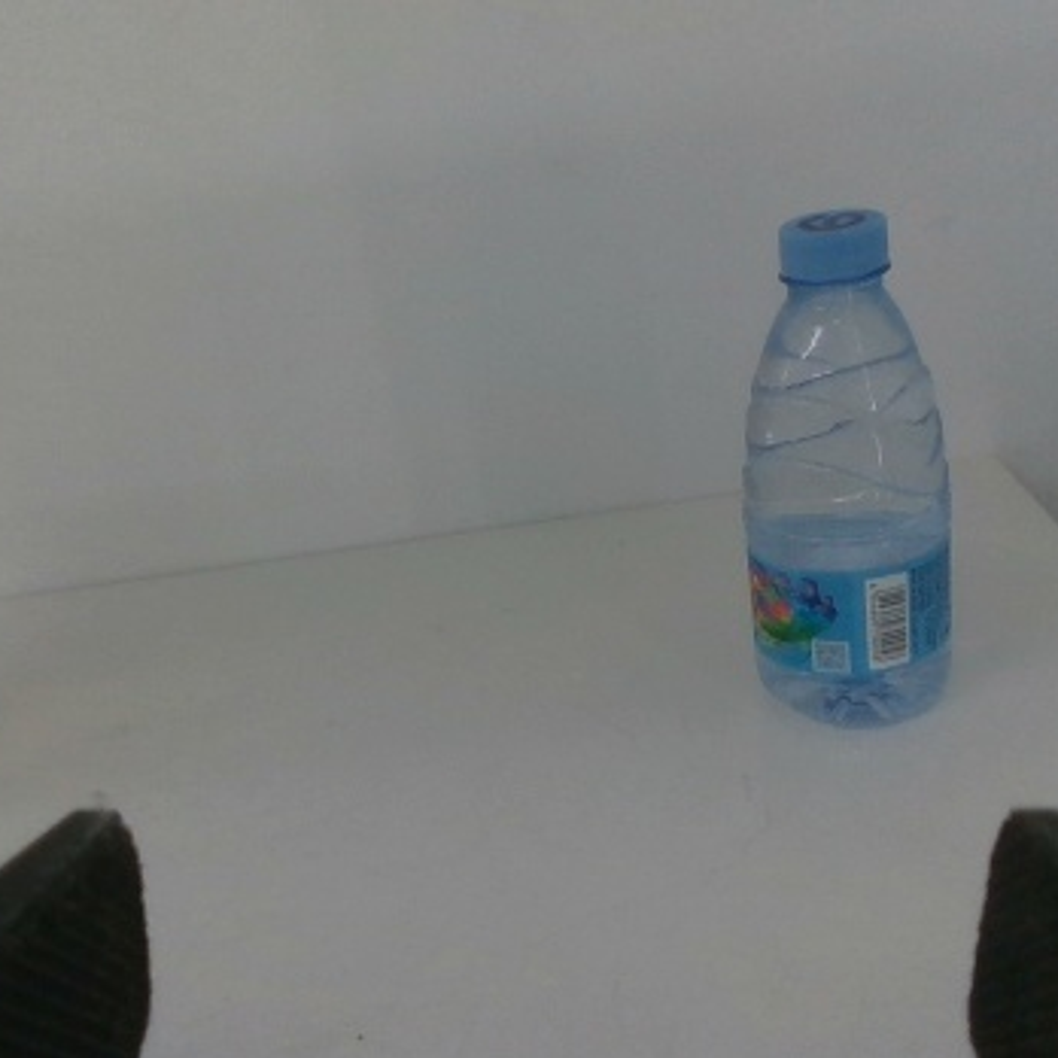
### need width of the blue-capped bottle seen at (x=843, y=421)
0.061 meters

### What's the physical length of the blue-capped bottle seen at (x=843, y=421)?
0.163 meters

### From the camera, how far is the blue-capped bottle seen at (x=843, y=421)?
0.407 meters

